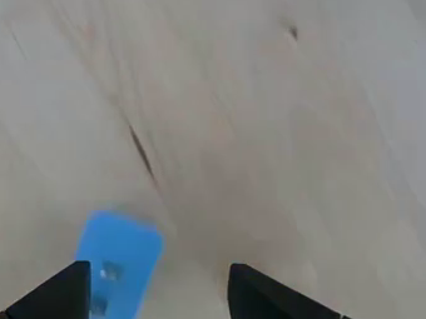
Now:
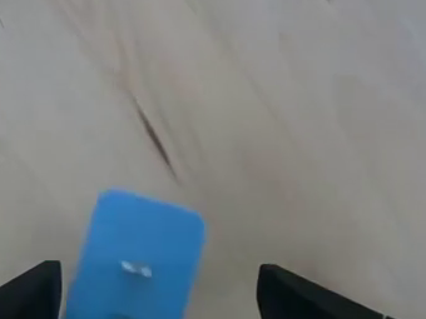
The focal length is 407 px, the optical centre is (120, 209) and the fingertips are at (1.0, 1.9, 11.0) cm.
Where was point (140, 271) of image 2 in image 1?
[110, 278]
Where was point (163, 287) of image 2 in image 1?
[130, 281]
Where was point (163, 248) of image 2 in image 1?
[133, 253]
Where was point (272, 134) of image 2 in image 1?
[235, 151]
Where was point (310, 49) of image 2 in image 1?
[274, 81]
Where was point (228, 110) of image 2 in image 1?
[202, 129]
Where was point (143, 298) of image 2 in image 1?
[115, 288]
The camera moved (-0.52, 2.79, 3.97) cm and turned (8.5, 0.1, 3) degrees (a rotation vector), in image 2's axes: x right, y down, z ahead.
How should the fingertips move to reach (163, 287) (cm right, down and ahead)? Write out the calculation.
Same point in image 1: (130, 281)
Lens distortion: small
With the camera's turn undone = (130, 281) rotated by (-8.5, -0.1, -3) degrees = (135, 345)
Disparity in y = 345 − 287 = 58 px
Pixels from centre = 345 − 209 = 136 px
Depth = (focal length × move down − pixels from centre × move ahead) ÷ disparity = (407 × 2.79 − 136 × 3.97) ÷ 58 = (1135.53 − 539.92) ÷ 58 = 595.61 ÷ 58 = 10.3 cm
Right of the camera = (x − centre x) × depth ÷ focal length = (163 − 120) × 10.3 ÷ 407 = 1.1 cm
Down from the camera = (y − centre y) × depth ÷ focal length = (287 − 209) × 10.3 ÷ 407 = 2.0 cm
Offset = (right, down, depth) − fingertips = (1.1, 2.0, 10.3) − (1.0, 1.9, 11.0) = (0.1, 0.1, -0.7) cm
Would the fingertips close on that exact spot? yes
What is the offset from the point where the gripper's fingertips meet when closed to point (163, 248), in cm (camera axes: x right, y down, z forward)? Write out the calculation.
Same point in image 1: (133, 253)
Lens distortion: small
With the camera's turn undone = (133, 253) rotated by (-8.5, -0.1, -3) degrees = (137, 315)
Disparity in y = 315 − 248 = 67 px
Pixels from centre = 315 − 209 = 106 px
Depth = (focal length × move down − pixels from centre × move ahead) ÷ disparity = (407 × 2.79 − 106 × 3.97) ÷ 67 = (1135.53 − 420.82) ÷ 67 = 714.71 ÷ 67 = 10.7 cm
Right of the camera = (x − centre x) × depth ÷ focal length = (163 − 120) × 10.7 ÷ 407 = 1.1 cm
Down from the camera = (y − centre y) × depth ÷ focal length = (248 − 209) × 10.7 ÷ 407 = 1.0 cm
Offset = (right, down, depth) − fingertips = (1.1, 1.0, 10.7) − (1.0, 1.9, 11.0) = (0.1, -0.9, -0.3) cm
Would the fingertips close on that exact spot? yes
